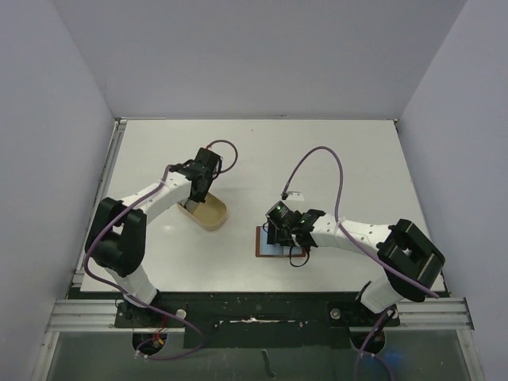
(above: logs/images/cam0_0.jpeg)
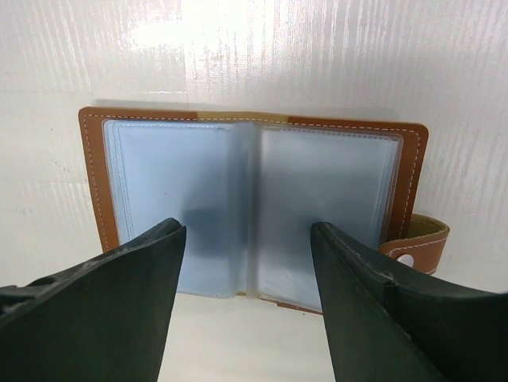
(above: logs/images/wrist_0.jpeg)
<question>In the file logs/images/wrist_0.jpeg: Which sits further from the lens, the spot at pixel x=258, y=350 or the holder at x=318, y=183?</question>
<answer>spot at pixel x=258, y=350</answer>
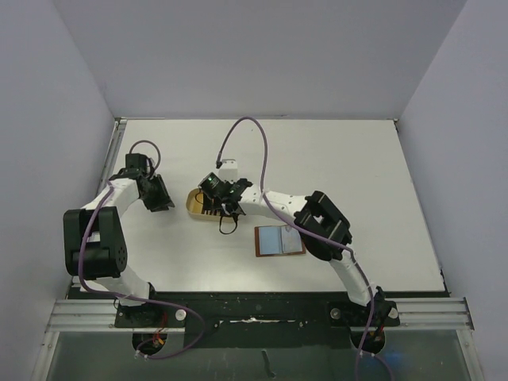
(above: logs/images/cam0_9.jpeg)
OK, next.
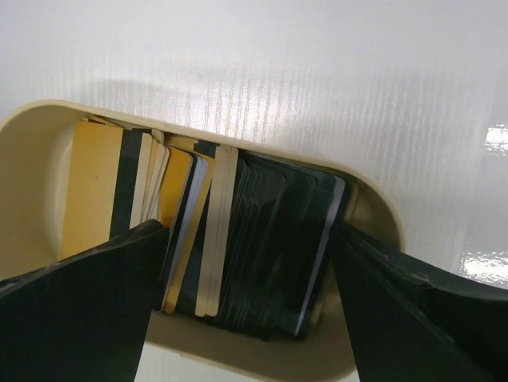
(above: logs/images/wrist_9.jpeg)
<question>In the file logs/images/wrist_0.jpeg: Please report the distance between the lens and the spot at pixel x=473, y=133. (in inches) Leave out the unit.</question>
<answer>5.7</answer>
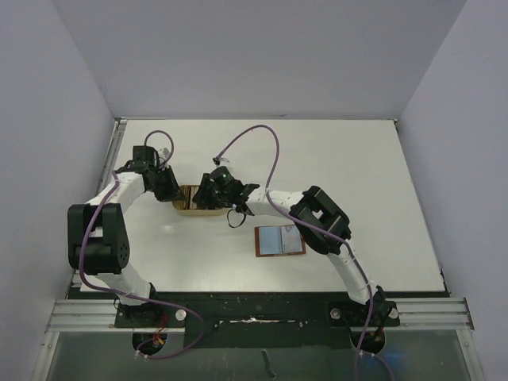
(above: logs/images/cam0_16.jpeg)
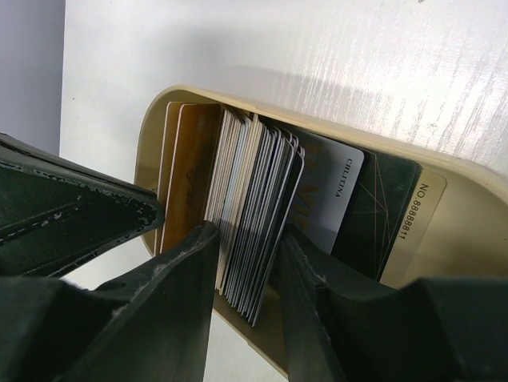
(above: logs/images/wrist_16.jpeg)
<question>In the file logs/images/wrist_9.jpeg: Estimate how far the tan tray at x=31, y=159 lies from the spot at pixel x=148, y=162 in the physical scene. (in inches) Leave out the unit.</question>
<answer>2.5</answer>
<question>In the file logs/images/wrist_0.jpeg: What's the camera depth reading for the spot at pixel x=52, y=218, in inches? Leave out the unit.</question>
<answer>7.1</answer>
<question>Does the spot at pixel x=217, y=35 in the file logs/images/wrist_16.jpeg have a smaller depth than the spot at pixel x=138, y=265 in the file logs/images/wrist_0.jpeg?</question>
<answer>no</answer>
